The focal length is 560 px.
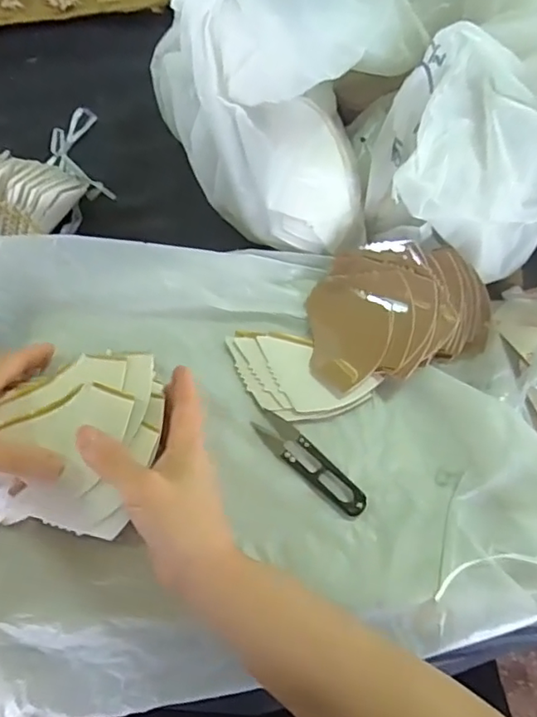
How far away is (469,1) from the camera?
0.480 metres

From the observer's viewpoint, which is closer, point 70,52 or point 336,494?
point 336,494

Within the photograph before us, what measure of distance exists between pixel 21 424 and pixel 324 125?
0.337 m

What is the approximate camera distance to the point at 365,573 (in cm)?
38.2

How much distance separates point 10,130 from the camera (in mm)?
635

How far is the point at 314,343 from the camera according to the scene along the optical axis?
463 mm

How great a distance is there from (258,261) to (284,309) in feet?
0.178

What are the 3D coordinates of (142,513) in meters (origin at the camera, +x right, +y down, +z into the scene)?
(-0.069, 0.085, 0.307)

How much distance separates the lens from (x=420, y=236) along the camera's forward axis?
0.479 m

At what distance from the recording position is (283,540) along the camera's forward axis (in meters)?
0.387

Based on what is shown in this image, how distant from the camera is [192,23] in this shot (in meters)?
0.412

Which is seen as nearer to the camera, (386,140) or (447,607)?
(447,607)

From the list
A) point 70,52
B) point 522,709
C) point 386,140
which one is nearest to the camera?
point 386,140

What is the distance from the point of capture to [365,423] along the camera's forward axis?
1.427ft

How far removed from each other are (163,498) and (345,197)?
31.2cm

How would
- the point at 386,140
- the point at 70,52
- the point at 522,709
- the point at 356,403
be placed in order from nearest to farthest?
the point at 356,403 → the point at 386,140 → the point at 70,52 → the point at 522,709

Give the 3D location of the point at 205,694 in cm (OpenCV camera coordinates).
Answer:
(-3.9, 21.1, 35.2)

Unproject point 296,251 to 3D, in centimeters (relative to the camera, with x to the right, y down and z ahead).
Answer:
(2.5, -9.8, 50.8)

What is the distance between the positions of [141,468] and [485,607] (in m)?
0.241

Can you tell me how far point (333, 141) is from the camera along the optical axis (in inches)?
18.86

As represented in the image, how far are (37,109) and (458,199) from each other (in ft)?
1.653

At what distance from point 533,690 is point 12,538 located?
3.468 feet

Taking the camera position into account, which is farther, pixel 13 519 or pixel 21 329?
pixel 21 329
